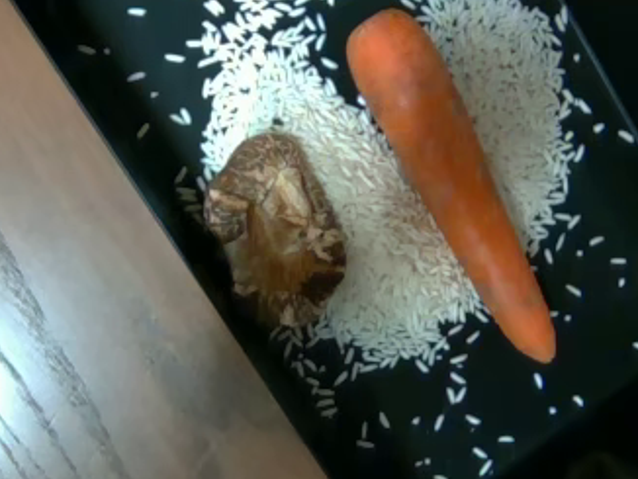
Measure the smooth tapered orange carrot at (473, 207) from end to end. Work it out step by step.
Real span ≈ 13.7 cm
Endpoints: (369, 18), (554, 354)
Apparent span = √((554 − 369)² + (354 − 18)²) = 384 px
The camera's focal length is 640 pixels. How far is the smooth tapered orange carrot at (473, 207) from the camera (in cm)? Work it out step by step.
Distance = focal length × real span ÷ apparent span = 640 × 13.7 ÷ 384 = 22.8 cm
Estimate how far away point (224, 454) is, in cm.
23.7
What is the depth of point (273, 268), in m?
0.214
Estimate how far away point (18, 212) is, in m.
0.223
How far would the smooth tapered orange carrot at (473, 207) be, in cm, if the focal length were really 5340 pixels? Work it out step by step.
Distance = focal length × real span ÷ apparent span = 5340 × 13.7 ÷ 384 = 190.5 cm
